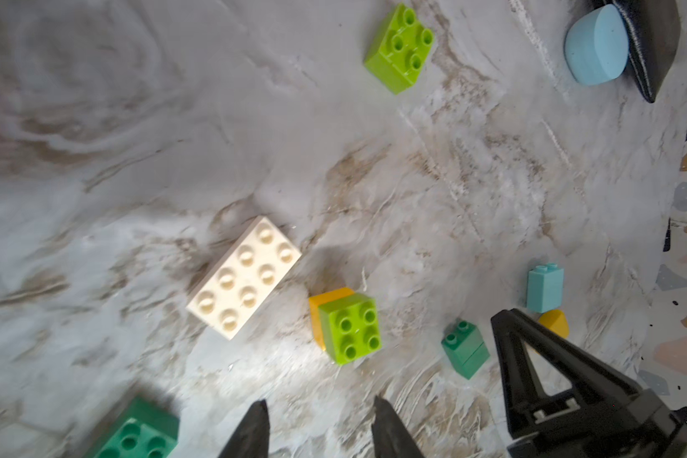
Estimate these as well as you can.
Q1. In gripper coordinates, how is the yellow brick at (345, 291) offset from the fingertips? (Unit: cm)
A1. 1.6 centimetres right / 2.0 centimetres down / 10.0 centimetres forward

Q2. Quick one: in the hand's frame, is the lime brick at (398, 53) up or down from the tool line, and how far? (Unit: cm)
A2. 11.3 centimetres up

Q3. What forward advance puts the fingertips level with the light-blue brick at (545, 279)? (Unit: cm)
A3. 17.4 centimetres

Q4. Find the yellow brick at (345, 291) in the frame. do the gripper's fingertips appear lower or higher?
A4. lower

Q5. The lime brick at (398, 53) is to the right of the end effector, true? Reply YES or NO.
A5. YES

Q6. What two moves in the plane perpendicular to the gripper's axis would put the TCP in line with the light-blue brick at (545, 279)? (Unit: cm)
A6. 22.0 centimetres right / 5.6 centimetres down

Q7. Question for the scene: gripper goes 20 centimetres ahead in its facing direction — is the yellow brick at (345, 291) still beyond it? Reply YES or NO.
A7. NO

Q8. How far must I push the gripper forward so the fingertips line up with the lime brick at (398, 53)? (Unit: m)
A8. 0.141 metres

